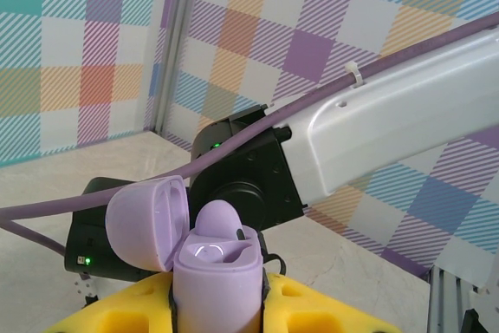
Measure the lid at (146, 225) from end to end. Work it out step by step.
True size ~ 2.1 cm
Endpoints: (142, 181), (152, 270)
Size in pixels = sqrt((152 - 142)**2 + (270 - 181)**2) = 90 px
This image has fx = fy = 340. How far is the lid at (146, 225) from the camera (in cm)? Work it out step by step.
Distance = focal length * true size / size in pixels = 340 * 2.1 / 90 = 7.9 cm
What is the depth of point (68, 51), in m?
0.649
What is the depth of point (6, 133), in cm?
61.5
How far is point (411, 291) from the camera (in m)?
0.580
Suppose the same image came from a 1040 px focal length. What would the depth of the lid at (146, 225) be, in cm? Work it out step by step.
Distance = focal length * true size / size in pixels = 1040 * 2.1 / 90 = 24.3 cm
